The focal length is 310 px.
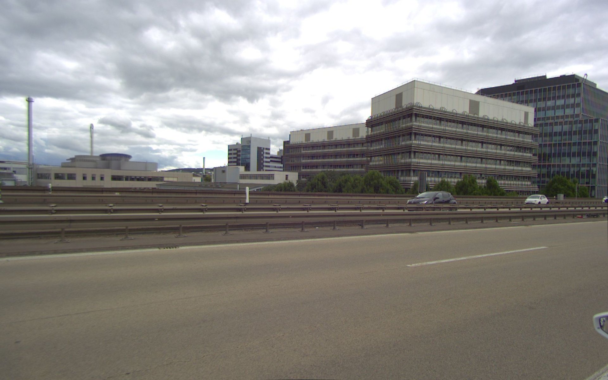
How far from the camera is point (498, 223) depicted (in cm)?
1541

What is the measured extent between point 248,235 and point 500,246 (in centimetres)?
716

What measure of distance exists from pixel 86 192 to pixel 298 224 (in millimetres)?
15608

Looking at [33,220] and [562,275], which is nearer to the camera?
[562,275]

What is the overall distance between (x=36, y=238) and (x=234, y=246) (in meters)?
4.63

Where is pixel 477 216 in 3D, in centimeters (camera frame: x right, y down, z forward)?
(893, 119, 1623)

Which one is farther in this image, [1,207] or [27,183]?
[27,183]

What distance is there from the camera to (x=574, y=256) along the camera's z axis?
7468mm

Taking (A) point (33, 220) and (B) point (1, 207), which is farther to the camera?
(B) point (1, 207)

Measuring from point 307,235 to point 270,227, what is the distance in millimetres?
1524

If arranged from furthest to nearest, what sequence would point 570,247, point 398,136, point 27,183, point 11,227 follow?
point 398,136 > point 27,183 > point 570,247 > point 11,227

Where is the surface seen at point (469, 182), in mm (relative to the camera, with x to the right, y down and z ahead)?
(29175, -1684, 55827)

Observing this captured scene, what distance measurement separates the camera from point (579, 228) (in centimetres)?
1402

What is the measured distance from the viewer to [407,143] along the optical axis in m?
76.3

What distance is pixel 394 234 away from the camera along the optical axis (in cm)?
1048

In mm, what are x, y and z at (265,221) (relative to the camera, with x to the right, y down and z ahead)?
(-1338, 914, 10155)

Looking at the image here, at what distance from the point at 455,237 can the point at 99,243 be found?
1012 centimetres

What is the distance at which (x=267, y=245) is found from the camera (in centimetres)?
805

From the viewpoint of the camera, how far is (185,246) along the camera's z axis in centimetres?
745

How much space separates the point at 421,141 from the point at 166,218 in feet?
246

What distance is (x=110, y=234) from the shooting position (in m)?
8.25

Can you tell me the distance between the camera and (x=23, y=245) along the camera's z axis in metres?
6.59

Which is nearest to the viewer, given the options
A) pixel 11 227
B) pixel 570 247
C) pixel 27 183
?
pixel 11 227
